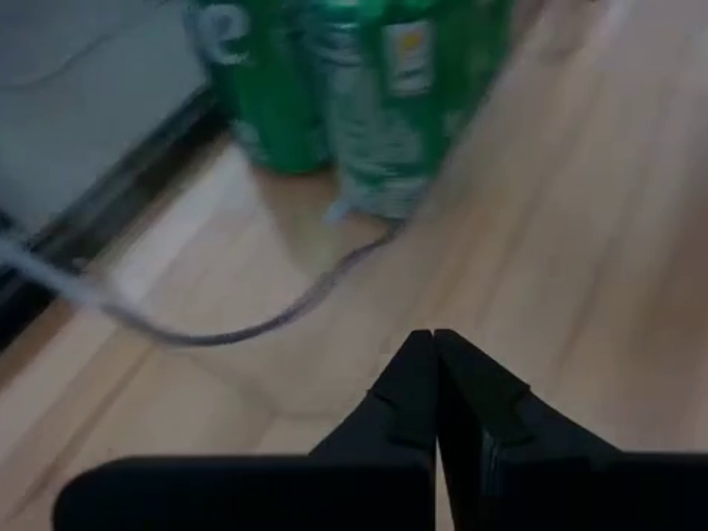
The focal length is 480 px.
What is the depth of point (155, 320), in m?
0.225
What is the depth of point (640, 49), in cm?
29.3
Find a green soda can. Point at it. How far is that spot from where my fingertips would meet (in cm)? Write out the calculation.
Where the fingertips would meet: at (427, 354), depth ≈ 11.0 cm
Green soda can: at (373, 34), depth ≈ 15.3 cm
Forward = object depth − fingertip depth = 15.3 − 11.0 = 4.3 cm
Right of the fingertips ≈ -1.3 cm
Down from the fingertips ≈ -9.5 cm
Straight-line distance = √(forward² + right² + down²) = √(4.3² + (-1.3)² + (-9.5)²) = 10.5 cm
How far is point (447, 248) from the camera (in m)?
0.230
